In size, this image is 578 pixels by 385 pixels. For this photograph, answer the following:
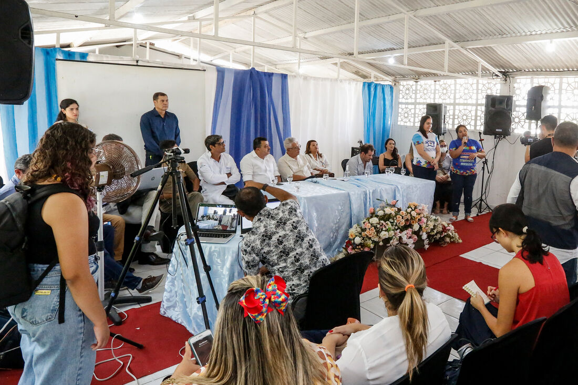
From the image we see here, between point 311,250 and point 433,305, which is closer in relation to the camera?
point 433,305

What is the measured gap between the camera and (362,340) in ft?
4.55

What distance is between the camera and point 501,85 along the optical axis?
7.00 meters

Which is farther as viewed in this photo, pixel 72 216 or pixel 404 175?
pixel 404 175

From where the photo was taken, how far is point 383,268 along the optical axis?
1.56 m

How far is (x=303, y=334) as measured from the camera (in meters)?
1.94

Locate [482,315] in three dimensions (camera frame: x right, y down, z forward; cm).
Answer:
(90, 57, 201)

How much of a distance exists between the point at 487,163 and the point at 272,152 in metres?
3.65

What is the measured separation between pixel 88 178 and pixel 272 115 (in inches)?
190

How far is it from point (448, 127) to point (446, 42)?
6.71 ft

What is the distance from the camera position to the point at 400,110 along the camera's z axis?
853cm

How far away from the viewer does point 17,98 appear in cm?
168

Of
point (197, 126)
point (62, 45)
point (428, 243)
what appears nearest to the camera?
point (428, 243)

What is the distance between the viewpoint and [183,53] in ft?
35.2

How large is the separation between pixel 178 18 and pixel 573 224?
235 inches

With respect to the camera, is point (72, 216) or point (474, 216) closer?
point (72, 216)

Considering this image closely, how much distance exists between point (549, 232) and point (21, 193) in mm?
2805

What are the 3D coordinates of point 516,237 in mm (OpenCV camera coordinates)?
(1034, 206, 1962)

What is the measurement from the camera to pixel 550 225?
2.67 metres

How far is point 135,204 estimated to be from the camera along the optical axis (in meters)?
4.14

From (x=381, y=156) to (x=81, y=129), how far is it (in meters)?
5.42

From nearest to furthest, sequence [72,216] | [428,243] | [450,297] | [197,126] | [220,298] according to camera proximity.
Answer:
[72,216]
[220,298]
[450,297]
[428,243]
[197,126]

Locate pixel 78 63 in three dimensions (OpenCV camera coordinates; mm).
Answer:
(-2264, -1390, 4637)
